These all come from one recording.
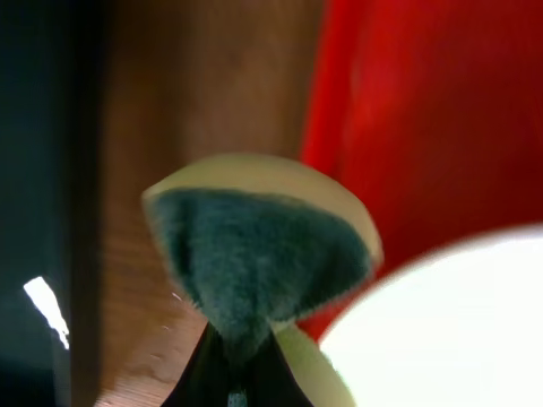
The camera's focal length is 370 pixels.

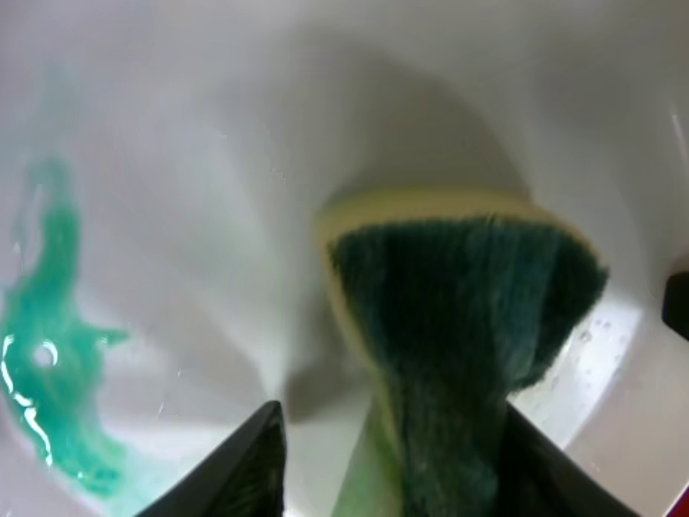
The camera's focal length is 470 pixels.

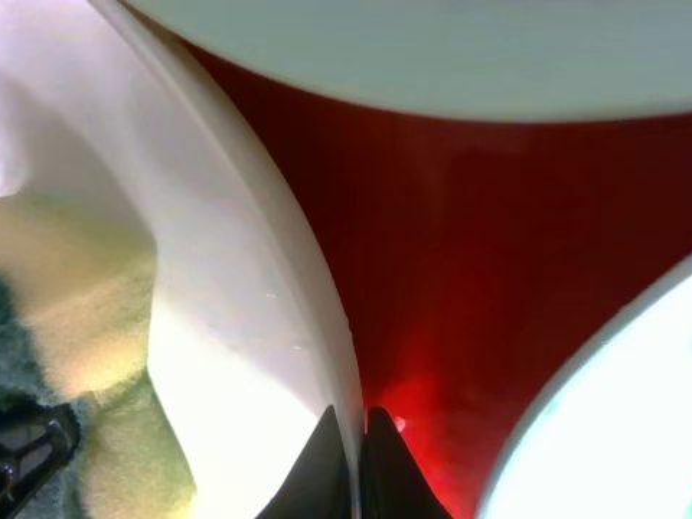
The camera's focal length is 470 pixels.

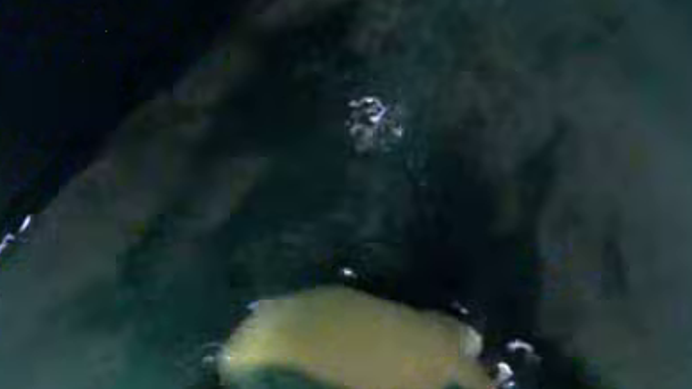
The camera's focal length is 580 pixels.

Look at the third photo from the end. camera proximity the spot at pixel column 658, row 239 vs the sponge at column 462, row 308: the sponge at column 462, row 308
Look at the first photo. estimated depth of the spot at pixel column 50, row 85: 16.6 cm
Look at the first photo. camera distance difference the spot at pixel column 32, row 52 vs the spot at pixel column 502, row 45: 2.3 cm
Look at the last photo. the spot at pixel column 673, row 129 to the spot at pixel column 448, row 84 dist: 3.9 cm
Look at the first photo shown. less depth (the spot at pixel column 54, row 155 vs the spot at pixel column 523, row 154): the spot at pixel column 523, row 154
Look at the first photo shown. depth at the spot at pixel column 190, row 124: 16.3 cm
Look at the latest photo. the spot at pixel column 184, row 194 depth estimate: 9.5 cm
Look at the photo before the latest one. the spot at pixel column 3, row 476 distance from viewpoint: 10.5 cm
